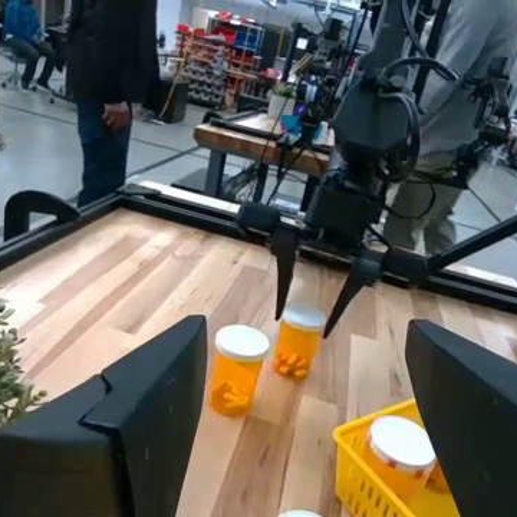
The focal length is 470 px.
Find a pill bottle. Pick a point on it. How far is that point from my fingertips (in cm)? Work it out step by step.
Where the fingertips would meet: at (314, 344), depth ≈ 11.0 cm
Pill bottle: at (241, 343), depth ≈ 38.1 cm
Ahead = object depth − fingertip depth = 38.1 − 11.0 = 27.1 cm
Right of the fingertips ≈ -3.4 cm
Down from the fingertips ≈ 4.7 cm
Straight-line distance = √(ahead² + right² + down²) = √(27.1² + (-3.4)² + 4.7²) = 27.7 cm
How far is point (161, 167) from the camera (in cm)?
369.6
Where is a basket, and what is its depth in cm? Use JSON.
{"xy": [365, 487], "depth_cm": 30.7}
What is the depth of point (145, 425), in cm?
6.7
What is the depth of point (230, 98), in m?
4.472
